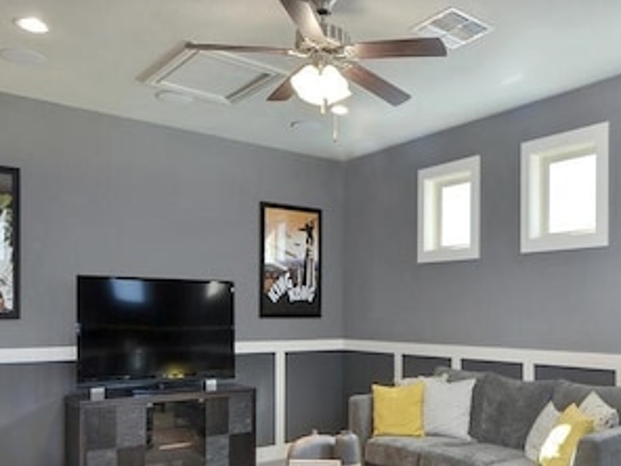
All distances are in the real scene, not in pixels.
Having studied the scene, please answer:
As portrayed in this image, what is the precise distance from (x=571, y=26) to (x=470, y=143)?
5.72ft

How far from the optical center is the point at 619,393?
10.9 ft

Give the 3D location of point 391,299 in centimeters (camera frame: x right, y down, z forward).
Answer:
(75, 60, 561)

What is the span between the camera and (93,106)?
16.5 ft

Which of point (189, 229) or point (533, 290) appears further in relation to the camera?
point (189, 229)

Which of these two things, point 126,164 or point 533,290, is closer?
point 533,290

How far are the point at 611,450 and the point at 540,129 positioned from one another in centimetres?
236

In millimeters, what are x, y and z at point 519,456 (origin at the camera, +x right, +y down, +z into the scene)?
(1253, 1339, 3548)

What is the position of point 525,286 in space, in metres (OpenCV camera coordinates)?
(1.55, 0.38, 4.33)

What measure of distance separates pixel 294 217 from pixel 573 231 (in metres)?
2.71

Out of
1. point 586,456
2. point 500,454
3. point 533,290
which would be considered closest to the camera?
point 586,456

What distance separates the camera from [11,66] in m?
4.29

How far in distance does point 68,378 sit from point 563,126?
3.98 m

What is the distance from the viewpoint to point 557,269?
4.12m

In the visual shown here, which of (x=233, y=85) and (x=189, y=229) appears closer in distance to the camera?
(x=233, y=85)

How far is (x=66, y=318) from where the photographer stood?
4876 mm

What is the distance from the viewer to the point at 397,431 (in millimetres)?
4188

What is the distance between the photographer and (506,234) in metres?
4.53

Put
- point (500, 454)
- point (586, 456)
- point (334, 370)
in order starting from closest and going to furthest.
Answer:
point (586, 456) < point (500, 454) < point (334, 370)

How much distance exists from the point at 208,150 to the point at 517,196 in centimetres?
264

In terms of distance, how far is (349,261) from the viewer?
6196 mm

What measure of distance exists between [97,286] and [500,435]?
3.05m

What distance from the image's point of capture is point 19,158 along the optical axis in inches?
191
